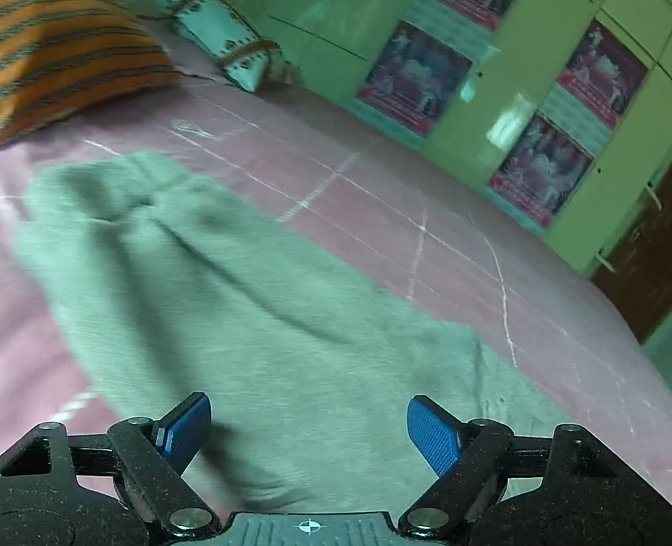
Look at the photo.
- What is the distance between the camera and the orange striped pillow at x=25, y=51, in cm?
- The z-distance from the camera to the orange striped pillow at x=25, y=51 is 25.0 cm.
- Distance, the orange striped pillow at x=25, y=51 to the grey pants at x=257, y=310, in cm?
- The real-world distance between the orange striped pillow at x=25, y=51 and the grey pants at x=257, y=310 is approximately 33.5 cm.
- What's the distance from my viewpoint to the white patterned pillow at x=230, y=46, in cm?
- The white patterned pillow at x=230, y=46 is at a depth of 77.4 cm.
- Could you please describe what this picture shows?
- A two-fingered gripper is positioned above a grey-green garment lying on a pink bed cover, with pillows and green cabinet doors bearing posters in the background.
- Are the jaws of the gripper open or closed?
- Open
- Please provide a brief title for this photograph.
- Gripper Above a Garment on a Bed
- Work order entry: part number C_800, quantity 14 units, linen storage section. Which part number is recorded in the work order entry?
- The recorded part number is C_800.
